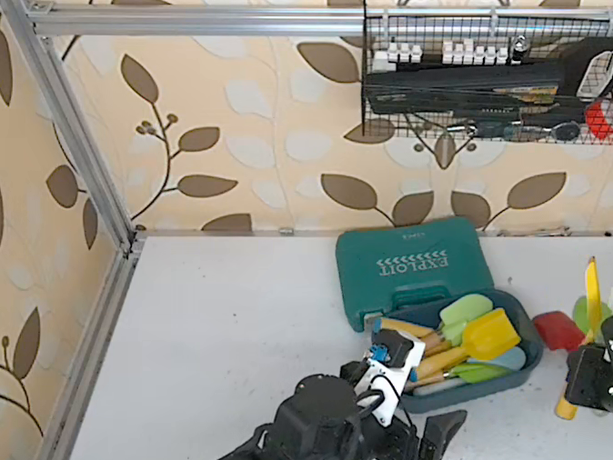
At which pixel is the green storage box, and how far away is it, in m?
(397, 271), 1.108 m
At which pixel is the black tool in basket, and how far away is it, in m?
(561, 79), 0.821 m
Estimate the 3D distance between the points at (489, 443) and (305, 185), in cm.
55.0
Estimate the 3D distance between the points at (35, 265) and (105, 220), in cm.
22.8
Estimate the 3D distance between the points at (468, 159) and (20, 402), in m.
0.787
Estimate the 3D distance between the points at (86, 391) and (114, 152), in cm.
40.3
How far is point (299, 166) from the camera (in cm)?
114.6
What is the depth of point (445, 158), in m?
1.144
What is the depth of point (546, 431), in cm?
98.4
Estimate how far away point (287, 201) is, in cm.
121.7
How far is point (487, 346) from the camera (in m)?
1.051
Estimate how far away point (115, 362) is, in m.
1.077
